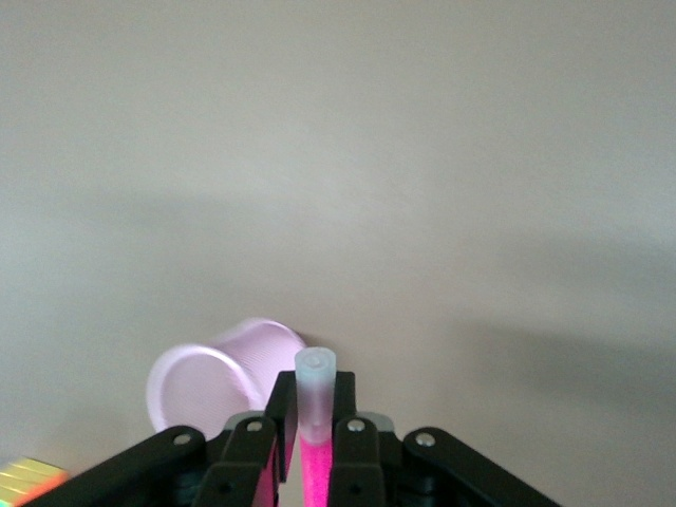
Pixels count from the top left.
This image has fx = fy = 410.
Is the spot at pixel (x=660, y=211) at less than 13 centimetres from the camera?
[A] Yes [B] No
B
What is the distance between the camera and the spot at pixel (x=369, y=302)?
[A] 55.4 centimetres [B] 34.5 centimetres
B
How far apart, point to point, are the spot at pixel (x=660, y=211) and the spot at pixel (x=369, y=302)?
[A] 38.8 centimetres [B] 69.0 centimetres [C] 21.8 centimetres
C
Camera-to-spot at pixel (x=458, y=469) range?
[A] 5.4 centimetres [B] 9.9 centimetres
B
